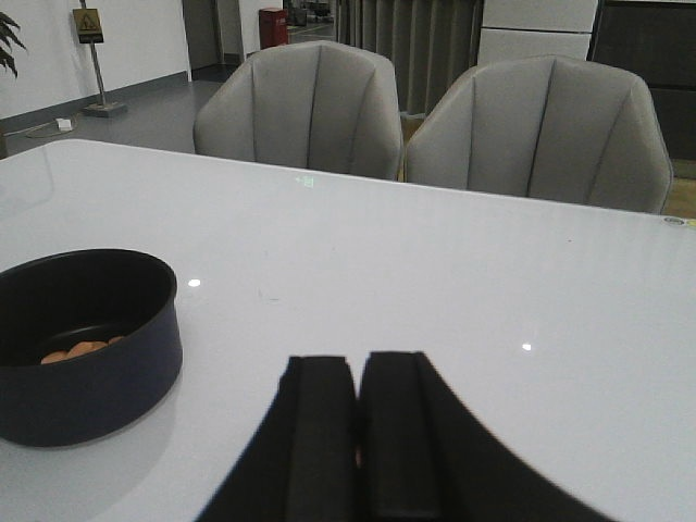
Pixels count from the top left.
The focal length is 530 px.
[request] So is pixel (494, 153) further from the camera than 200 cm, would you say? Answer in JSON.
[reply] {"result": false}
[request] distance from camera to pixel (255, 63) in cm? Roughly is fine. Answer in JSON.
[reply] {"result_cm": 121}
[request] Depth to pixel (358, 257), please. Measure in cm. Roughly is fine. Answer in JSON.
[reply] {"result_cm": 67}
